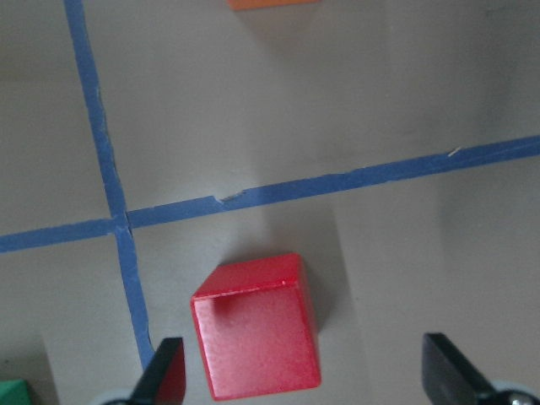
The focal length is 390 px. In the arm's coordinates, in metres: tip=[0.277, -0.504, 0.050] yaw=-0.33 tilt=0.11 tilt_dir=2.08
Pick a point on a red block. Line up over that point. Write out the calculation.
Red block: at (251, 310)
Where the gripper would land: (300, 336)
Gap right in the picture ≈ -0.021 m
Gap up in the picture ≈ 0.012 m
Picture right, in the arm's axes = (cos(yaw), sin(yaw)) = (cos(-0.33), sin(-0.33)) = (0.946, -0.324)
Picture up, in the arm's axes = (-sin(yaw), cos(yaw)) = (0.324, 0.946)
Move = gap right × picture right + gap up × picture up = -0.021 × (0.946, -0.324) + 0.012 × (0.324, 0.946) = (-0.016, 0.018) m
Goal = tip + move = (0.277, -0.504) + (-0.016, 0.018) = (0.261, -0.486) m
Length of the move = √((-0.016)² + 0.018²) = 0.024 m
Already lined up (within 0.02 m)? 0.024 ≥ 0.02, so no
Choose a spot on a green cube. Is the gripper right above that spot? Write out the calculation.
Green cube: at (15, 391)
Where the gripper would land: (300, 336)
Gap right in the picture ≈ -0.166 m
Gap up in the picture ≈ -0.049 m
Picture right, in the arm's axes = (cos(yaw), sin(yaw)) = (cos(-0.33), sin(-0.33)) = (0.946, -0.324)
Picture up, in the arm's axes = (-sin(yaw), cos(yaw)) = (0.324, 0.946)
Move = gap right × picture right + gap up × picture up = -0.166 × (0.946, -0.324) + (-0.049) × (0.324, 0.946) = (-0.173, 0.007) m
Goal = tip + move = (0.277, -0.504) + (-0.173, 0.007) = (0.104, -0.497) m
Length of the move = √((-0.173)² + 0.007²) = 0.173 m
Lined up (within 0.02 m)? 0.173 ≥ 0.02, so no
